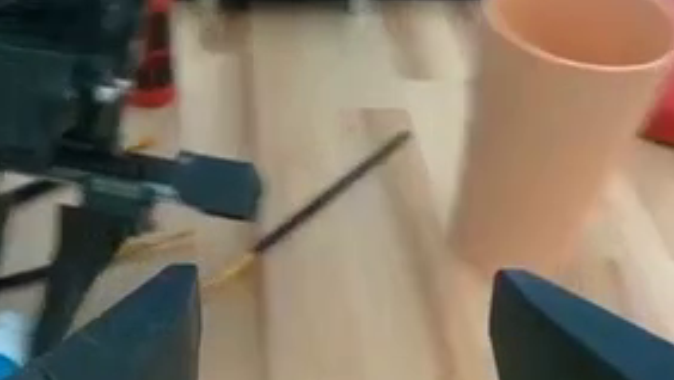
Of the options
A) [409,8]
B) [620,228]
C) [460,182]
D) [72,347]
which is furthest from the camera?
[409,8]

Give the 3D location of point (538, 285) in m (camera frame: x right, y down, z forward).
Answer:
(0.025, 0.012, 0.098)

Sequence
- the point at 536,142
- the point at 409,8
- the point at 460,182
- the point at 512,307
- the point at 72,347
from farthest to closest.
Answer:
the point at 409,8, the point at 460,182, the point at 536,142, the point at 512,307, the point at 72,347

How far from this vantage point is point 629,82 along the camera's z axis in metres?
0.288

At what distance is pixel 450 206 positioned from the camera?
41.4 centimetres

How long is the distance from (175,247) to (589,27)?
0.701 ft

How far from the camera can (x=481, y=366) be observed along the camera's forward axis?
1.115 ft

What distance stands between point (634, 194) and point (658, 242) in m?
0.036

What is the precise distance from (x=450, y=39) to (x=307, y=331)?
26.5cm

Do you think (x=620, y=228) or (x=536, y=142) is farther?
(x=620, y=228)

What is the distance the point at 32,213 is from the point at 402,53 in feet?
0.851

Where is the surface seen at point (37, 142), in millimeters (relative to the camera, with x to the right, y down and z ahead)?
(-99, -16, 249)

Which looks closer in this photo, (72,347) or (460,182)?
(72,347)

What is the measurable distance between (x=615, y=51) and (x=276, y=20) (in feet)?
0.871

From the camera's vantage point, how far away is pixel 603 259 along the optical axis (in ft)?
1.290

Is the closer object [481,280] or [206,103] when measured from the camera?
[481,280]

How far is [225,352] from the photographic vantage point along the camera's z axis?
33.4cm

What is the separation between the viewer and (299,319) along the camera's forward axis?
1.151 feet

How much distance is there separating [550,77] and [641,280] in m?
0.147

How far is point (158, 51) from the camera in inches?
17.07

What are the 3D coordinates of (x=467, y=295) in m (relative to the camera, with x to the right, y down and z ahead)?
(0.061, 0.050, 0.369)

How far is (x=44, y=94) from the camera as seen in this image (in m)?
0.243

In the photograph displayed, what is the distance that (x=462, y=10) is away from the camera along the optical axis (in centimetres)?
56.5
